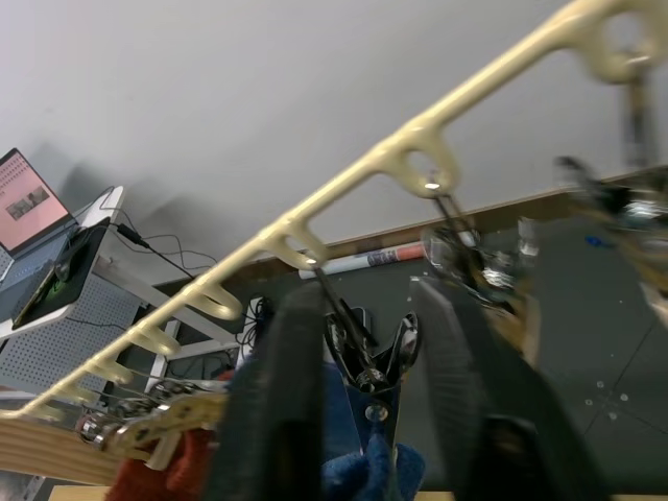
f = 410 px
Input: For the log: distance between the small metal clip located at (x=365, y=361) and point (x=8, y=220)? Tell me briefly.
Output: I get 1403 millimeters.
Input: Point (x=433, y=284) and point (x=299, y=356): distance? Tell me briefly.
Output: It comes to 41 millimeters.
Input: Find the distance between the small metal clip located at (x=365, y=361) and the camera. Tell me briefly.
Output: Around 107 millimeters.
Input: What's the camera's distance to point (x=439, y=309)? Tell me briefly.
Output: Around 87 millimeters.
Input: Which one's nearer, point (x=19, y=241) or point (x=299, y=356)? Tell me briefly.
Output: Point (x=299, y=356) is in front.
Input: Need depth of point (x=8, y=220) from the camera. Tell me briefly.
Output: Roughly 1147 millimeters.
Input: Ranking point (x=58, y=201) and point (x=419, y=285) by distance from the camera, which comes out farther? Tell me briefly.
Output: Point (x=58, y=201) is more distant.
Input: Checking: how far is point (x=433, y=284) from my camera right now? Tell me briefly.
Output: Roughly 99 millimeters.
